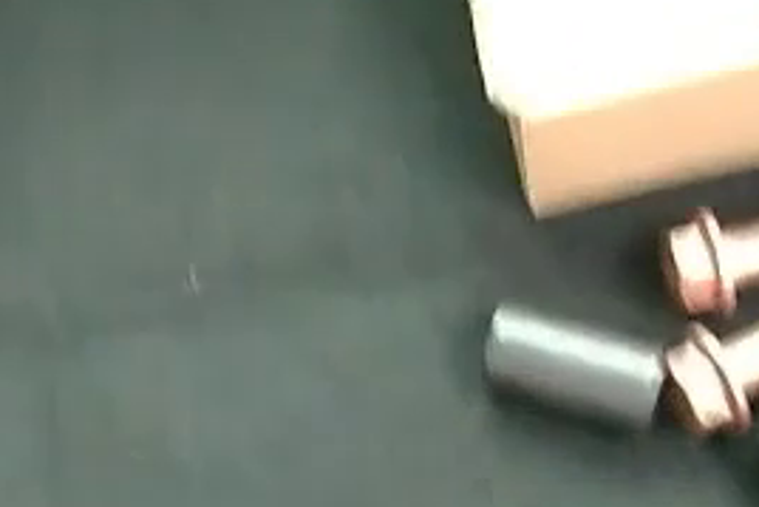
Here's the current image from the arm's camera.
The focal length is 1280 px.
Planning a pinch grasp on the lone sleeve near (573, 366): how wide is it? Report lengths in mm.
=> 18 millimeters
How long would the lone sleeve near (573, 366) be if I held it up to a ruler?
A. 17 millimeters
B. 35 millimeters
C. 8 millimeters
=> B.
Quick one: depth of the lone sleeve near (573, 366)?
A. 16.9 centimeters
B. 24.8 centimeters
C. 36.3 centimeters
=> B.
